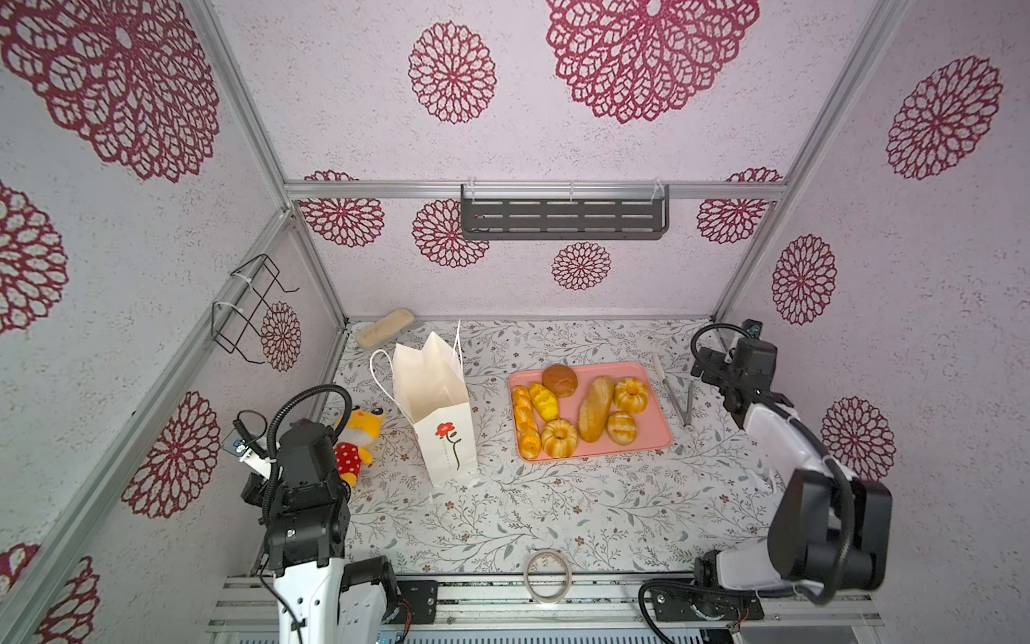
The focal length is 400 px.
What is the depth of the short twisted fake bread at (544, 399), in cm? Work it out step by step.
True span: about 10.3 cm
Edges: (533, 382), (555, 416)
Span in the image = sqrt((555 - 533)^2 + (416 - 382)^2) = 40 px
Distance from the camera = focal length * true span / span in the image = 400 * 10.3 / 40 = 103.0 cm
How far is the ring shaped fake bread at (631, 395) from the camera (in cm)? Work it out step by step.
True span: about 9.8 cm
Edges: (617, 381), (645, 409)
Span in the image = sqrt((645 - 617)^2 + (409 - 381)^2) = 40 px
Distance from the camera = focal length * true span / span in the image = 400 * 9.8 / 40 = 98.0 cm
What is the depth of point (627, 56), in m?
0.76
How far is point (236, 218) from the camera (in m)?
0.81
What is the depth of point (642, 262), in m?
1.14
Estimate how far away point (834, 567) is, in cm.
39.5
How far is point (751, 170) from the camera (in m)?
0.93
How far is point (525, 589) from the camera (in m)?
0.77
